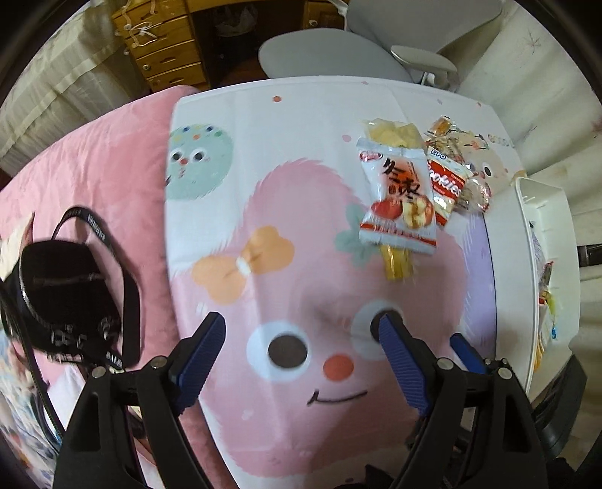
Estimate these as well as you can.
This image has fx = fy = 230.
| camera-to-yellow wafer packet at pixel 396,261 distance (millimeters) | 232 |
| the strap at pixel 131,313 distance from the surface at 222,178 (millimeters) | 281 |
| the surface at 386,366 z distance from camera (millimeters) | 232 |
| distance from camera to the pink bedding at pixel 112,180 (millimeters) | 365 |
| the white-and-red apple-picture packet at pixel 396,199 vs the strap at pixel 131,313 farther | strap |
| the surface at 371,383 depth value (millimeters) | 229 |
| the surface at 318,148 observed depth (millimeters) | 262 |
